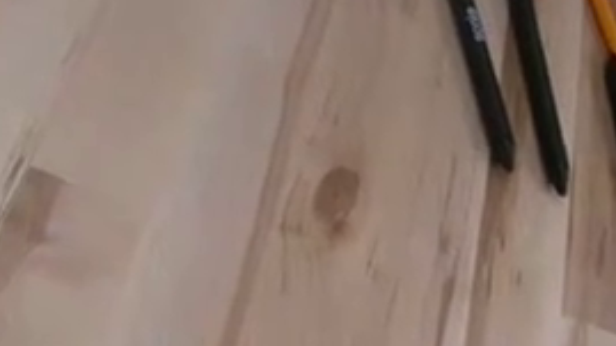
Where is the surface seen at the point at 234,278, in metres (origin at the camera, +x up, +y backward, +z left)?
(-0.038, -0.263, 0.026)

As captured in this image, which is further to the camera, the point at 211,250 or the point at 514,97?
the point at 514,97

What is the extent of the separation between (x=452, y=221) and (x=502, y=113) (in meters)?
0.061

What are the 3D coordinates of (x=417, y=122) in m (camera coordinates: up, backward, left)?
(0.021, -0.331, -0.047)

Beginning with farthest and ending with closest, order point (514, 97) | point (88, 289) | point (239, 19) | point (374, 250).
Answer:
point (514, 97) → point (239, 19) → point (374, 250) → point (88, 289)

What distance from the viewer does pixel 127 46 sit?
0.947 ft

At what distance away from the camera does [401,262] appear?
294 millimetres

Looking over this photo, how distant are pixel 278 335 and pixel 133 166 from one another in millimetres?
80

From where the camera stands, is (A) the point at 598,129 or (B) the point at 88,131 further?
(A) the point at 598,129

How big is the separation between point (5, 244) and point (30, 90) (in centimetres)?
5.9

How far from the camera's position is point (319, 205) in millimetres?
291

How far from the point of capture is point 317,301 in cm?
27.2

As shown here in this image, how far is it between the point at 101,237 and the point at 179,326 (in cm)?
4.0

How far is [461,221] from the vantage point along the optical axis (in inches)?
12.43

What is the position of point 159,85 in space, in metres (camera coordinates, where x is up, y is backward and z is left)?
(0.032, -0.287, 0.057)

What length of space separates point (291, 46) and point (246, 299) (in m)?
0.115

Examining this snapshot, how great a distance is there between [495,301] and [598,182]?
0.308ft

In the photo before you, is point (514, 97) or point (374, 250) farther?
point (514, 97)

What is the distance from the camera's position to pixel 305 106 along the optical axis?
12.22 inches

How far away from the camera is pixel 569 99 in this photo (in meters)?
0.376

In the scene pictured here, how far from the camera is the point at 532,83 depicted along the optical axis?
1.203 ft

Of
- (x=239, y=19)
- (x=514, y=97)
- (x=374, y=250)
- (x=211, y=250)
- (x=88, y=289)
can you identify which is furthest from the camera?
(x=514, y=97)

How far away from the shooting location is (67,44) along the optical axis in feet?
0.915
